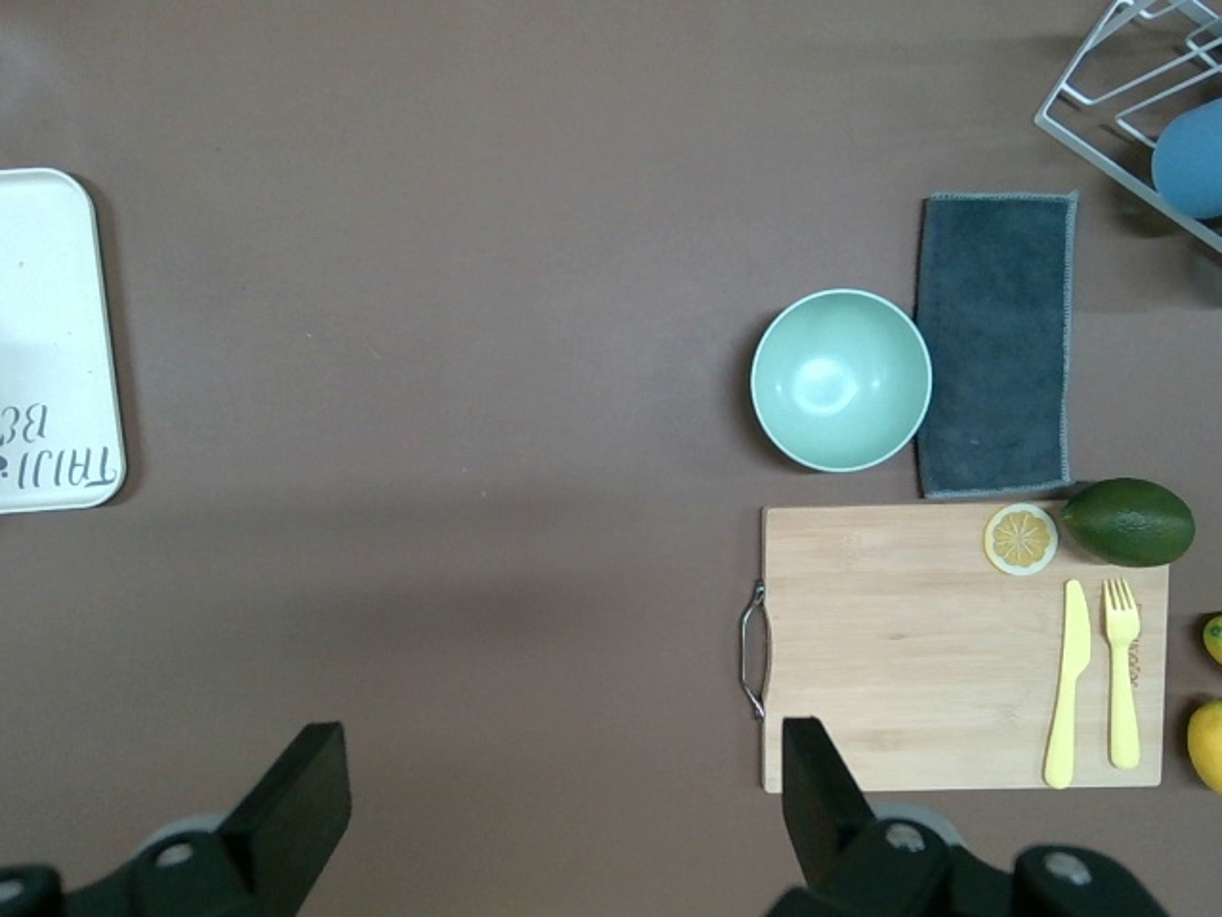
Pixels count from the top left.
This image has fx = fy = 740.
Input: Please estimate how far the mint-green bowl located at (842,373) lies from the wooden cutting board located at (923,654). Measure in centimeters. Leave out the unit.
Output: 23.7
Input: How wide do my fingers need to spread to hold the lemon slice, in centimeters? Leave out the unit.
Output: 5.8
Input: The mint-green bowl width, in centimeters? Leave out the unit.
Output: 13.1
